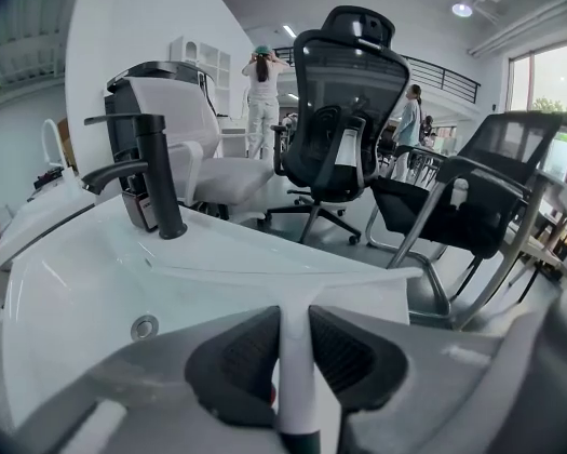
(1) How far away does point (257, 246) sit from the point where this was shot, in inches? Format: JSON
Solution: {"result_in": 8.4}
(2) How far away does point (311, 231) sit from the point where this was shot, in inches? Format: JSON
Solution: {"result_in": 41.7}
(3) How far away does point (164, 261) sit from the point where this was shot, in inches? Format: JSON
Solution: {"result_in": 7.6}
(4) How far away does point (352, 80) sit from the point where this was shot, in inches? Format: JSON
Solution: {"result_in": 18.5}
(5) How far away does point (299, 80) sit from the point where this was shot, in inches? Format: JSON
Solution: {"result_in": 19.4}
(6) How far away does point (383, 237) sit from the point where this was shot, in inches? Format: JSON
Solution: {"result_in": 40.9}
